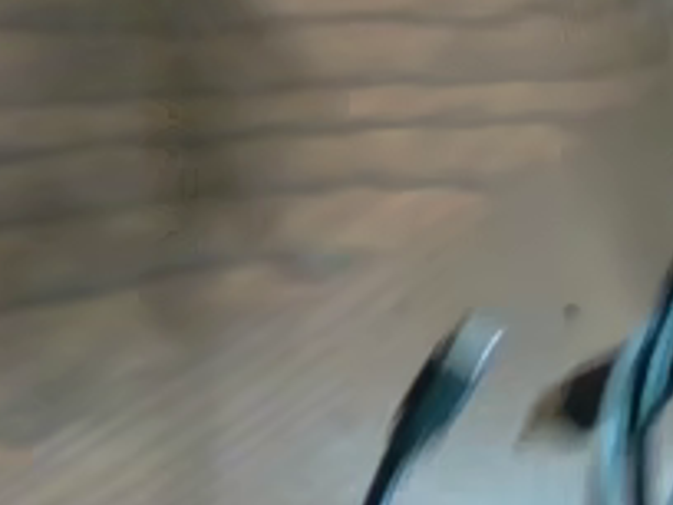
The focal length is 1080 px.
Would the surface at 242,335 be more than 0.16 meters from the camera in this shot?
yes
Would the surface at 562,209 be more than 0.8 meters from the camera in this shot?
no
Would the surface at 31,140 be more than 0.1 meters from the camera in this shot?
yes
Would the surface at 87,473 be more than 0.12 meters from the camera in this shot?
yes
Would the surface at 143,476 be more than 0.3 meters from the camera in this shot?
no
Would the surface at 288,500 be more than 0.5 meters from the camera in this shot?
no
